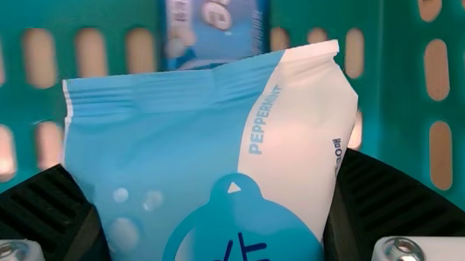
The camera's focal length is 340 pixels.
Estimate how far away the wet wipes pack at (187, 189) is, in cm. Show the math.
Actual span ≈ 6.6 cm
Opposite edges: (83, 191), (335, 188)
Apparent span = √((335 - 83)² + (191 - 188)²) = 252 px
Distance = focal length · actual span / apparent span = 340 · 6.6 / 252 = 8.9 cm
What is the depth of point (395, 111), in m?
0.148
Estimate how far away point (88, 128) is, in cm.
9.3
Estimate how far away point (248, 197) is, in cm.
8.4
